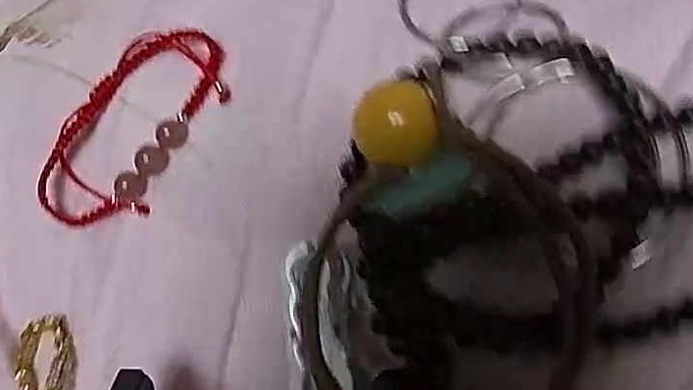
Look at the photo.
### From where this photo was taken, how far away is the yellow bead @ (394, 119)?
It's 11.0 cm away.

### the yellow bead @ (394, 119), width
Best guess: 1.7 cm.

